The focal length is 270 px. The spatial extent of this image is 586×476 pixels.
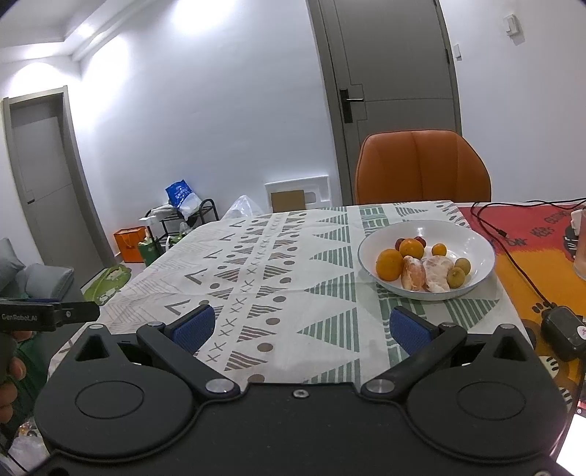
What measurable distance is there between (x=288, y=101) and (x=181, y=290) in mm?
1610

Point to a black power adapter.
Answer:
[562, 331]

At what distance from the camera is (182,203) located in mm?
1956

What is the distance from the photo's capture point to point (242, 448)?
0.038 metres

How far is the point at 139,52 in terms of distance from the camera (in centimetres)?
160.7

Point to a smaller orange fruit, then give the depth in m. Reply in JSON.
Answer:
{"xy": [438, 250], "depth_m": 0.383}

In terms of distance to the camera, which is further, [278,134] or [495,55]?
[278,134]

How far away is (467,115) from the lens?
1356 millimetres

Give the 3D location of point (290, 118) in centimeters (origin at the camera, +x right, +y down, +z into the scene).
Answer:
(-7.2, -83.5, 172.6)

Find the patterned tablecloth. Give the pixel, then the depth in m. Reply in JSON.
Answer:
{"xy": [293, 278], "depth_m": 0.429}

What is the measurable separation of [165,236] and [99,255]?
38.06 inches

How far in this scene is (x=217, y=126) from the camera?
6.006 ft

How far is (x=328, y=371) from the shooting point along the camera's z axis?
258 millimetres

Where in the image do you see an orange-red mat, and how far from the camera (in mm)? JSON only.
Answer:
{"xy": [531, 234], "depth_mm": 406}

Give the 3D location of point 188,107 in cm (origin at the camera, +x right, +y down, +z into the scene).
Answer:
(-86.3, -103.5, 179.1)

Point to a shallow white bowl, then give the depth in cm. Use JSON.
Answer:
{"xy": [476, 253], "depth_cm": 34.9}

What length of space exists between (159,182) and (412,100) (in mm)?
2097

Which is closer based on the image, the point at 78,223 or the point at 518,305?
the point at 518,305

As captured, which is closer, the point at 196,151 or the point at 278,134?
the point at 278,134

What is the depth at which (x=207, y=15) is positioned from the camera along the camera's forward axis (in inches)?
56.16

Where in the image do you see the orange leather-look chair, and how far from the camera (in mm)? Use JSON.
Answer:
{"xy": [421, 168], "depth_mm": 848}

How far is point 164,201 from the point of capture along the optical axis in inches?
86.69

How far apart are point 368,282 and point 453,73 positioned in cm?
176.1
